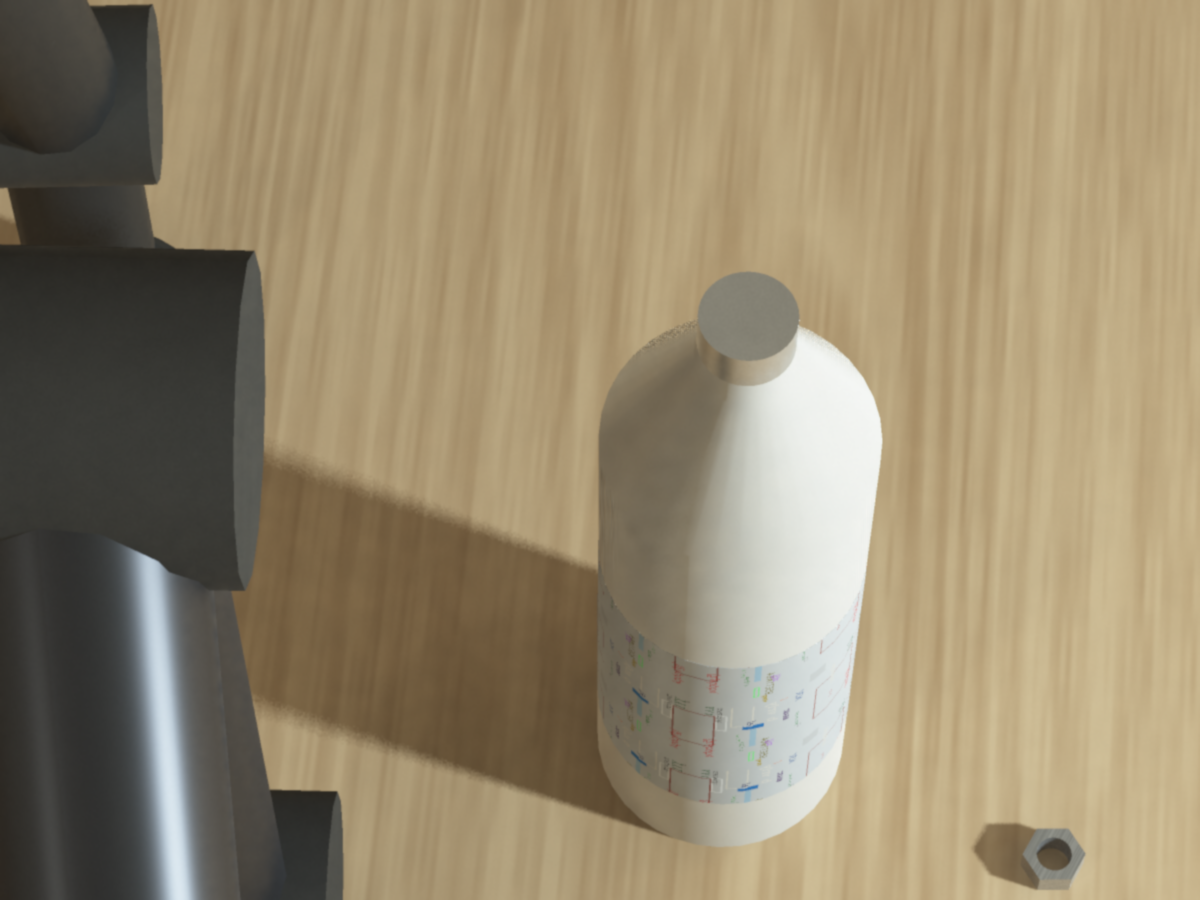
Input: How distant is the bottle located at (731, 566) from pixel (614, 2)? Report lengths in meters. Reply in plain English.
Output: The bottle located at (731, 566) lies at a distance from pixel (614, 2) of about 0.42 metres.
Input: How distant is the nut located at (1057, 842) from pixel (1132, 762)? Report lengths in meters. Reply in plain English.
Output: The nut located at (1057, 842) lies at a distance from pixel (1132, 762) of about 0.04 metres.
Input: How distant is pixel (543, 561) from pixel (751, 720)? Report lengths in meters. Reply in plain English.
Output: Pixel (543, 561) lies at a distance from pixel (751, 720) of about 0.17 metres.
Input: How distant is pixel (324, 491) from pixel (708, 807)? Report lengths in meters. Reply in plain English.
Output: Pixel (324, 491) lies at a distance from pixel (708, 807) of about 0.20 metres.
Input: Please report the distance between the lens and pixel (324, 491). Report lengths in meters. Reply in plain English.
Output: The z-distance from the camera to pixel (324, 491) is 1.60 metres.
